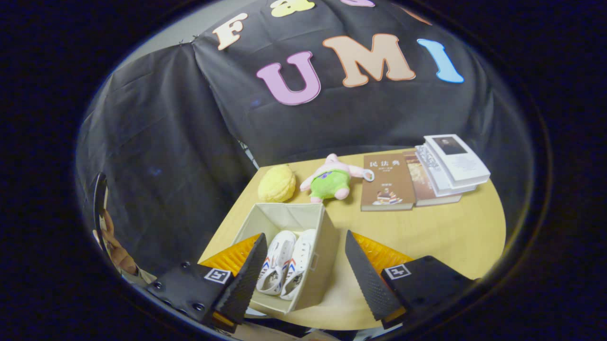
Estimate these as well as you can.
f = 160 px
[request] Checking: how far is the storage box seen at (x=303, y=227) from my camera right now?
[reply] Somewhere near 0.406 m.
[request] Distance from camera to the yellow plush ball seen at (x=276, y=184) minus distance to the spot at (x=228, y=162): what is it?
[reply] Approximately -0.288 m.
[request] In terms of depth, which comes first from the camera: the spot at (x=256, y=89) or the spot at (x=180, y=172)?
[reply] The spot at (x=180, y=172) sits closer.
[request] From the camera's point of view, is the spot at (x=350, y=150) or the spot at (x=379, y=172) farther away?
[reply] The spot at (x=350, y=150) sits farther back.
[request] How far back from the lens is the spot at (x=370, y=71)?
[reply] About 0.513 m from the camera.
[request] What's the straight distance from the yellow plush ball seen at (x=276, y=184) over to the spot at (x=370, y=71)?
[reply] They're about 0.698 m apart.
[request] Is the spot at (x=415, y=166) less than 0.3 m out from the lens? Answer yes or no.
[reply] no
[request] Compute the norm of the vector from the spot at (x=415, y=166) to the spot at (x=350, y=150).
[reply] That's roughly 0.416 m.
